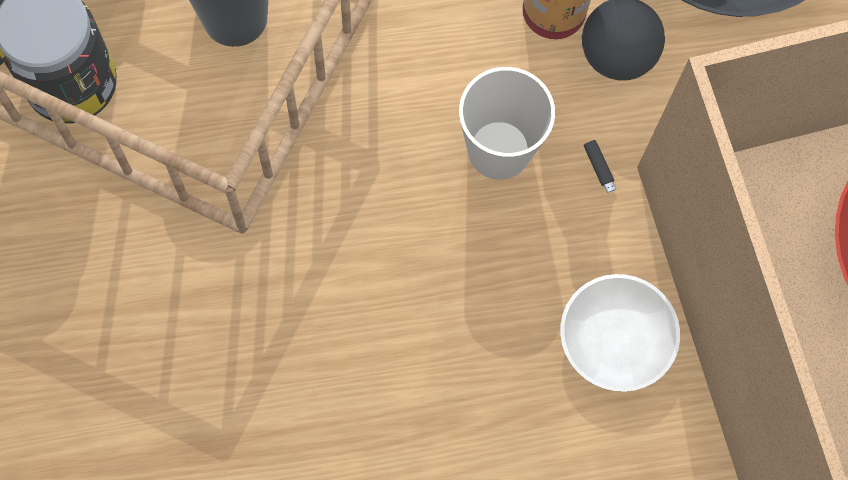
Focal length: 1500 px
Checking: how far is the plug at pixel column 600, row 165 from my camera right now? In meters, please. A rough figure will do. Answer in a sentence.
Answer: Looking through the camera, the plug at pixel column 600, row 165 is about 1.2 m away.
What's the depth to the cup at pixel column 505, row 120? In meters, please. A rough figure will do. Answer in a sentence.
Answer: The estimated depth of the cup at pixel column 505, row 120 from the camera is 1.2 m.
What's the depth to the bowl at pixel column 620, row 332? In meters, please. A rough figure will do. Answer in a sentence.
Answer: The bowl at pixel column 620, row 332 is at a depth of 1.2 m.
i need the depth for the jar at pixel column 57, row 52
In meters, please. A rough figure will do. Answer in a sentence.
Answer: Looking through the camera, the jar at pixel column 57, row 52 is about 1.1 m away.
